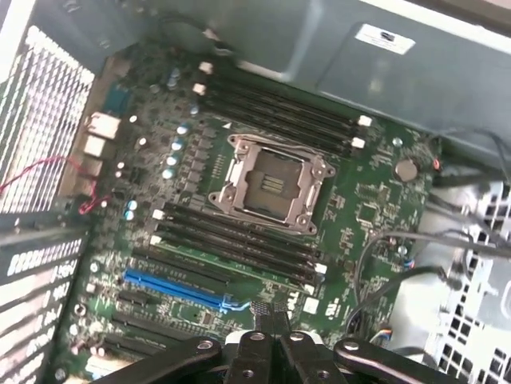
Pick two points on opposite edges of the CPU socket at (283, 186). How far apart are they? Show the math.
Real size ≈ 8.3 cm
Endpoints: (229, 169), (317, 197)
Apparent size = √((317 - 229)² + (197 - 169)²) = 92 px
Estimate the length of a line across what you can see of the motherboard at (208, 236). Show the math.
Real size ≈ 24.4 cm
Endpoints: (95, 209), (353, 272)
Apparent size = √((353 - 95)² + (272 - 209)²) = 266 px
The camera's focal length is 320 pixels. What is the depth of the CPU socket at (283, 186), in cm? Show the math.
Depth = focal length · real size / apparent size = 320 · 8.3 / 92 = 28.9 cm
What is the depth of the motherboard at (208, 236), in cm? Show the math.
Depth = focal length · real size / apparent size = 320 · 24.4 / 266 = 29.4 cm
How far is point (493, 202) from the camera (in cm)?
30.2
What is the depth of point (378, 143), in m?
0.295
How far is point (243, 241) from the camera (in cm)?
28.4
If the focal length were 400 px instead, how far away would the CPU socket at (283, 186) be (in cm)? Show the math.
Depth = focal length · real size / apparent size = 400 · 8.3 / 92 = 36.1 cm
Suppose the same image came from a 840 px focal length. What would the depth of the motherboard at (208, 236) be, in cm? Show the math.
Depth = focal length · real size / apparent size = 840 · 24.4 / 266 = 77.1 cm
